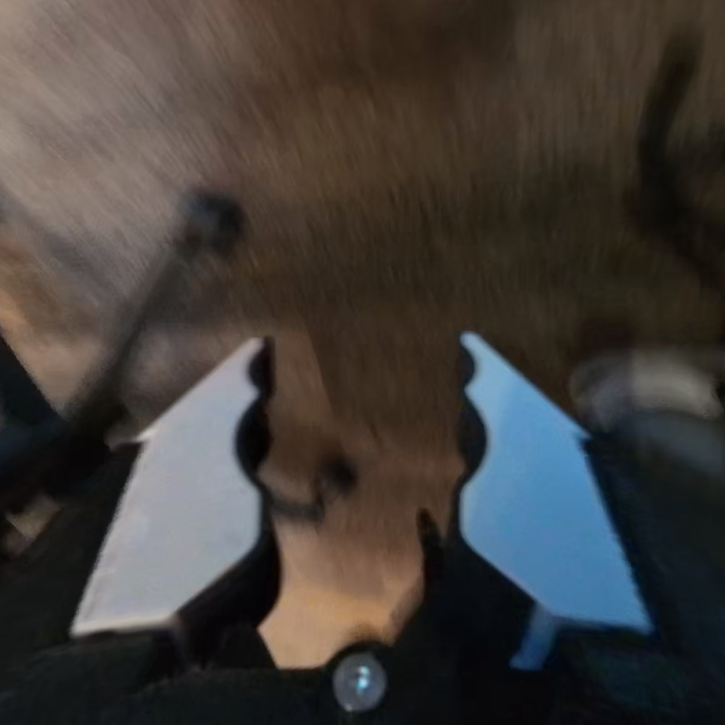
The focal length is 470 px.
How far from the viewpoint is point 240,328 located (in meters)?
0.589

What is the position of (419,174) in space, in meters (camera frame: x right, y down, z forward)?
(0.053, -0.173, 0.438)

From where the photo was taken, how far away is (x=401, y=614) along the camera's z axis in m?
0.808

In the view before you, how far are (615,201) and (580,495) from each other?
45.1 cm

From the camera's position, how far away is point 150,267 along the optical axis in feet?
1.926

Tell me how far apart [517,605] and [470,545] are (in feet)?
0.033

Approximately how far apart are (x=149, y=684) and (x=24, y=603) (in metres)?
0.023

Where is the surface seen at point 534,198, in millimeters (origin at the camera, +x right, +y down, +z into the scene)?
(168, -160, 463)

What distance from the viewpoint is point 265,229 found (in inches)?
20.27

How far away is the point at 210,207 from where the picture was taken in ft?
1.716

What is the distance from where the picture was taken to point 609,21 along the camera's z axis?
1.149 ft

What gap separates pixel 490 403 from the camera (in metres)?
0.100

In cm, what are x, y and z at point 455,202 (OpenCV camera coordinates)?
(8.6, -14.8, 43.9)

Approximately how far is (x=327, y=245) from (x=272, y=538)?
1.490ft

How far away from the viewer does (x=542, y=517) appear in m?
0.074

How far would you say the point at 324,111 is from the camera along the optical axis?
17.22 inches
